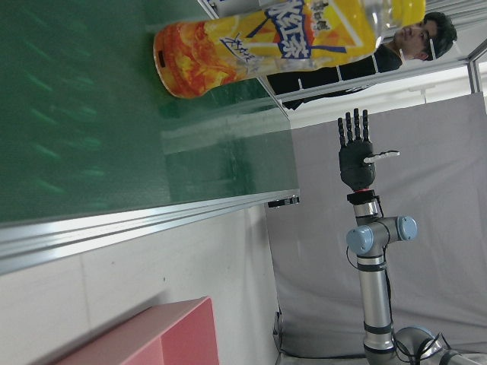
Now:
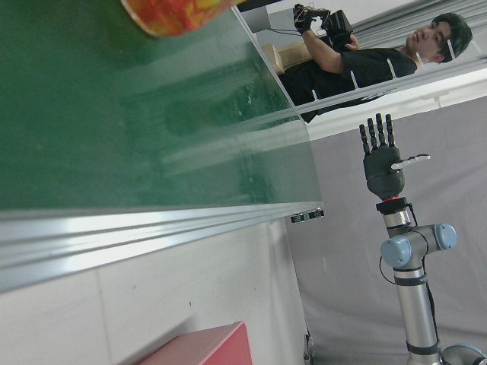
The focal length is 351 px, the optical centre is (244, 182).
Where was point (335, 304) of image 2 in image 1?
[306, 285]
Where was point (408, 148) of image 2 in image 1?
[385, 142]
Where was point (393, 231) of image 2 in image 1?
[361, 220]
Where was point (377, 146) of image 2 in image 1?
[353, 140]
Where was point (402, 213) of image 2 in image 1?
[370, 204]
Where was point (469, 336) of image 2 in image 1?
[426, 319]
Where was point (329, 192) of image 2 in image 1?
[307, 180]
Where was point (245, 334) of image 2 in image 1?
[210, 308]
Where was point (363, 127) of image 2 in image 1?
[341, 120]
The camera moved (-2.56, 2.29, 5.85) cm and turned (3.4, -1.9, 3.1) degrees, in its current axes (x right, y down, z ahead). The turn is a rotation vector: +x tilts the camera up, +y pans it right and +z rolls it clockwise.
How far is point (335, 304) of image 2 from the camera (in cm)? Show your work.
Match in image 1: (306, 285)
Lens distortion: small
With the camera's turn undone = (306, 285) rotated by (-3.4, 1.9, -3.1) degrees = (326, 305)
Shift in x = 326 − 335 = -9 px, too small to triangulate
Estimated depth ≈ 144.0 cm
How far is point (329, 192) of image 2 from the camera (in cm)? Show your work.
Match in image 1: (307, 180)
Lens distortion: small
With the camera's turn undone = (307, 180) rotated by (-3.4, 1.9, -3.1) degrees = (320, 197)
Shift in x = 320 − 329 = -9 px, too small to triangulate
Estimated depth ≈ 145.4 cm
